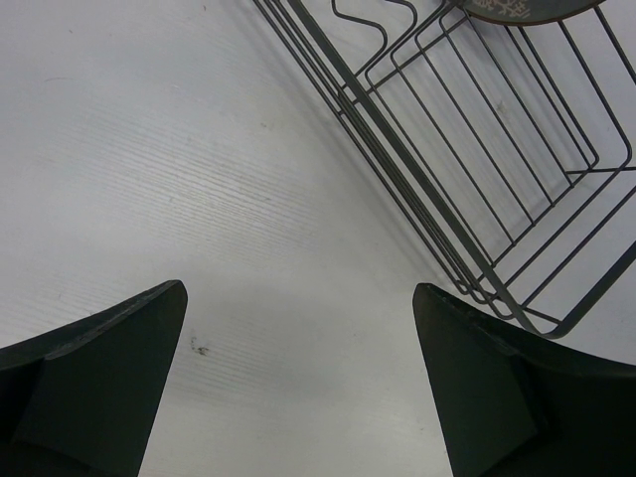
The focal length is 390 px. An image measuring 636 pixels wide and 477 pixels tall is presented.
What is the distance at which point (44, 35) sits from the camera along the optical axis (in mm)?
274

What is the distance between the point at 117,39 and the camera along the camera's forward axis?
0.941 ft

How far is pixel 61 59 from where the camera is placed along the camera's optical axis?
10.91 inches

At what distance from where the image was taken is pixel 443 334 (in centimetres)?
11.9

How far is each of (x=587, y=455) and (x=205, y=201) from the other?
283 mm

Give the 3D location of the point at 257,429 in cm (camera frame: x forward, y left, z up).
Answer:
(31.6, 4.6, -15.1)

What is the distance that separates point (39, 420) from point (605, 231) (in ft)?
1.65

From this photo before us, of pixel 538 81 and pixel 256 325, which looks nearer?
pixel 256 325

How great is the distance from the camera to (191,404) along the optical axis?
0.30m

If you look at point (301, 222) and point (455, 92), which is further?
point (455, 92)

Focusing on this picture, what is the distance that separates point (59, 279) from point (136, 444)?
216mm

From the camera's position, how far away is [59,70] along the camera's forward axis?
277 millimetres

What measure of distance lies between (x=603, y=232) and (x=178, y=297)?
0.45 meters

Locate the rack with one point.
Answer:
[477, 198]

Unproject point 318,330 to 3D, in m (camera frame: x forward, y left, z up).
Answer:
(0.329, -0.004, -0.072)

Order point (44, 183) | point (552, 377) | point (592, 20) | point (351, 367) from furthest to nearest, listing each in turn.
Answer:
point (592, 20), point (351, 367), point (44, 183), point (552, 377)

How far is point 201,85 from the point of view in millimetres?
303

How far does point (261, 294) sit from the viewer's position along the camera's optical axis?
1.037 feet
